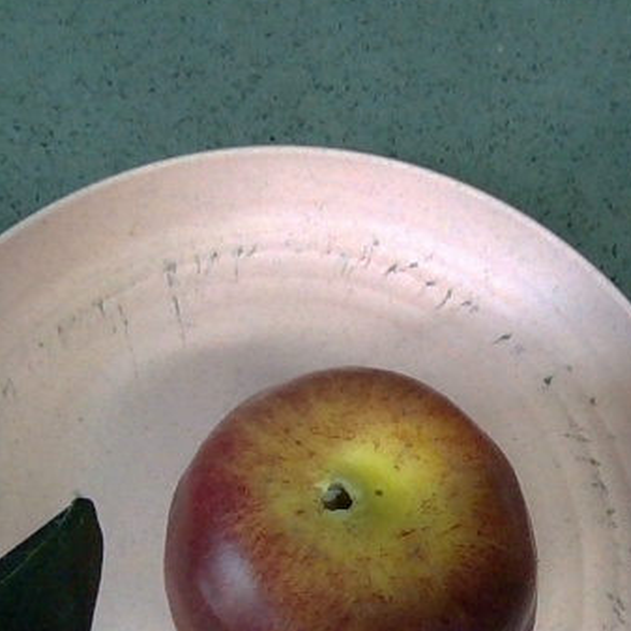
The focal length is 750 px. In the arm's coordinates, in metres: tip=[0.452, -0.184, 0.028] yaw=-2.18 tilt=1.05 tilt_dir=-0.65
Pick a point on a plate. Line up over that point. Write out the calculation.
Plate: pixel (72, 364)
Going straight down, the gripper lands at: (365, 579)
Error right in the image: about -0.075 m
Error up in the image: about 0.078 m
Image right, in the arm's axes = (cos(yaw), sin(yaw)) = (cos(-2.18), sin(-2.18)) = (-0.572, -0.820)
Image up, in the arm's axes = (-sin(yaw), cos(yaw)) = (0.820, -0.572)
Move = error right * image right + error up * image up = -0.075 * (-0.572, -0.820) + 0.078 * (0.820, -0.572) = (0.107, 0.017) m
Target = tip + move = (0.452, -0.184) + (0.107, 0.017) = (0.559, -0.167) m
Length of the move = sqrt(0.107^2 + 0.017^2) = 0.108 m
Lined up before moving (within 0.02 m)? 0.108 >= 0.02, so no
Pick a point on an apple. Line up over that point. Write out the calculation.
Apple: pixel (351, 545)
Going straight down, the gripper lands at: (365, 579)
Error right in the image: about -0.002 m
Error up in the image: about 0.006 m
Image right, in the arm's axes = (cos(yaw), sin(yaw)) = (cos(-2.18), sin(-2.18)) = (-0.572, -0.820)
Image up, in the arm's axes = (-sin(yaw), cos(yaw)) = (0.820, -0.572)
Move = error right * image right + error up * image up = -0.002 * (-0.572, -0.820) + 0.006 * (0.820, -0.572) = (0.006, -0.002) m
Target = tip + move = (0.452, -0.184) + (0.006, -0.002) = (0.458, -0.186) m
Length of the move = sqrt(0.006^2 + (-0.002)^2) = 0.006 m
Lined up before moving (within 0.02 m)? 0.006 < 0.02, so yes
